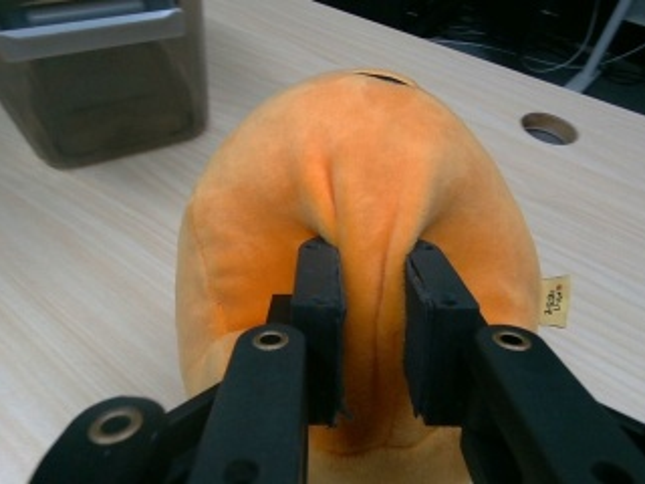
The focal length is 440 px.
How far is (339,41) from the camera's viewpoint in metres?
0.475

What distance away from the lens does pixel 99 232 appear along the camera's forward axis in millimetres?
278

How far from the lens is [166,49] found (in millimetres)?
281

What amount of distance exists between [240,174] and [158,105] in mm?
239

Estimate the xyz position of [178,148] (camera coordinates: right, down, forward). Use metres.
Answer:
(-0.111, -0.072, 0.338)

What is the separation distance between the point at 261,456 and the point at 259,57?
44.9cm

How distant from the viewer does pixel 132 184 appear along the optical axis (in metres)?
0.310

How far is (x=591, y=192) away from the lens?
0.330 meters

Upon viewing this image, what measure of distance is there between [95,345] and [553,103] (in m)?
0.429

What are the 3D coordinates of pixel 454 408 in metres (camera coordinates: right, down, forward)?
(0.024, 0.030, 0.079)

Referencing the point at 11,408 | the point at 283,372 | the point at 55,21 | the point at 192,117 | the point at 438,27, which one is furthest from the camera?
the point at 438,27

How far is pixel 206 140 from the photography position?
13.67 inches

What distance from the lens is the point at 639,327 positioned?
9.90 inches

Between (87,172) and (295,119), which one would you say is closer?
(295,119)

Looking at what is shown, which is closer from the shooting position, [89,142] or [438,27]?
[89,142]

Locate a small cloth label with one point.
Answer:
[557,301]

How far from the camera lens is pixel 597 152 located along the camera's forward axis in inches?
14.36

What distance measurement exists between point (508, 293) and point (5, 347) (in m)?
0.243
